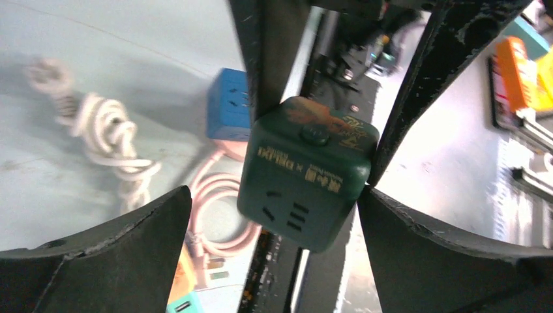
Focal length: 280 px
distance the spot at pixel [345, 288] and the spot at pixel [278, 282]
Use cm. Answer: 10.4
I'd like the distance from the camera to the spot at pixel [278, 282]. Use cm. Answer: 36.1
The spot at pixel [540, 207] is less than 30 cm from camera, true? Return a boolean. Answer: False
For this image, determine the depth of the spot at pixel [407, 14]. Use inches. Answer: 14.3
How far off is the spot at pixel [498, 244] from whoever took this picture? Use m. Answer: 0.070
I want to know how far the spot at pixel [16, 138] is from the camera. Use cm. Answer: 27.3
